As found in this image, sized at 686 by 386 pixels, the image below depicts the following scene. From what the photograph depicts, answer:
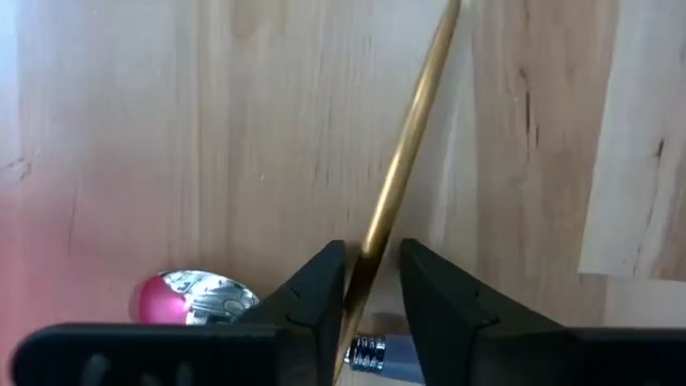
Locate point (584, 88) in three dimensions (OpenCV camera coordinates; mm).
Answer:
(71, -32, 102)

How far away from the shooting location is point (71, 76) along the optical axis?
10.5 centimetres

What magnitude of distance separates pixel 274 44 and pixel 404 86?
0.132 ft

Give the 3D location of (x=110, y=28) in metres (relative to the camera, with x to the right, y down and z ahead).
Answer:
(-0.070, -0.050, 0.103)

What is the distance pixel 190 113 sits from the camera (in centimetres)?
10.4

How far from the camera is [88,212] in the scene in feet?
0.36

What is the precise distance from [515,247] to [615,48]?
0.07 m

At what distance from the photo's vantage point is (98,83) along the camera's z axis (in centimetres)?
10.5

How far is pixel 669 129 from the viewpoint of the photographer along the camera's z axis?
0.10 meters

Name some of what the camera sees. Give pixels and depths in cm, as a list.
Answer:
- gold spoon handle (413, 145): 10.0 cm

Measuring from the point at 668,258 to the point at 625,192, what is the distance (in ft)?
0.08

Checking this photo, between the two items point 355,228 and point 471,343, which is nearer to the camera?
point 471,343

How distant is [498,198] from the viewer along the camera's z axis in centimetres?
10.6

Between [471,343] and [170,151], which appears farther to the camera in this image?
[170,151]

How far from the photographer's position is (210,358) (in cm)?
3.4

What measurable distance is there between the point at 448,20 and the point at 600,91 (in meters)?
0.05

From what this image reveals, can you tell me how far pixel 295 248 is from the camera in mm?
108
